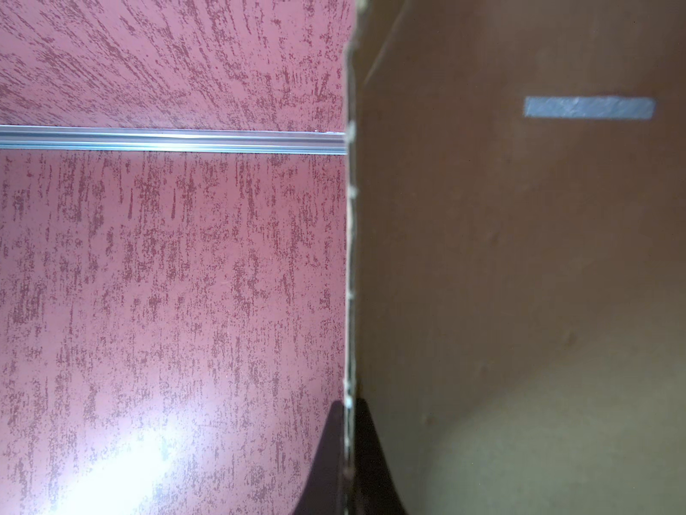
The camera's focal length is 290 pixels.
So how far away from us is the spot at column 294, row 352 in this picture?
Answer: The spot at column 294, row 352 sits about 0.649 metres away.
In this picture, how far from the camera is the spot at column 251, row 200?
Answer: Looks like 0.663 metres.
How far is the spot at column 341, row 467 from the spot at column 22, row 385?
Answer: It's about 0.833 metres.
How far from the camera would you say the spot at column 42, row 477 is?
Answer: 0.572 metres, roughly.
